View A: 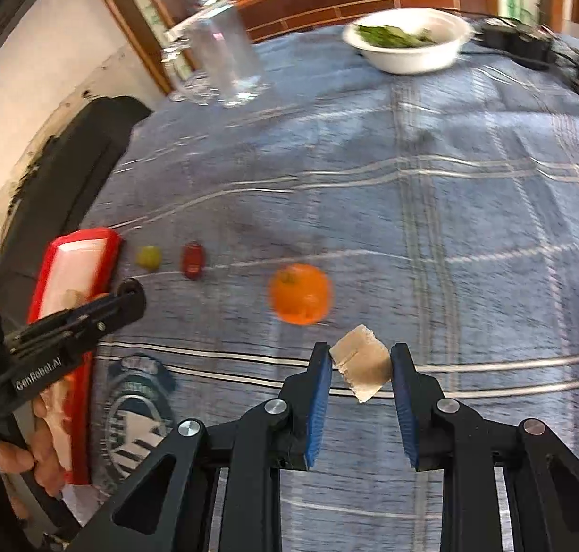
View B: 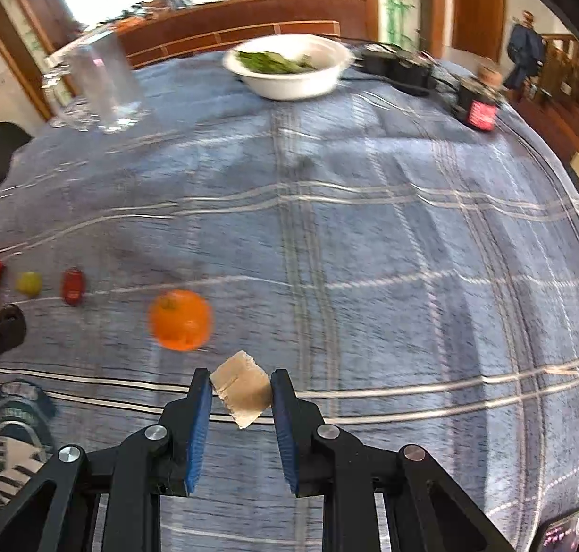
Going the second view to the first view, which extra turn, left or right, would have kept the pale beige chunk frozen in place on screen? Right
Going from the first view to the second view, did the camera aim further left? No
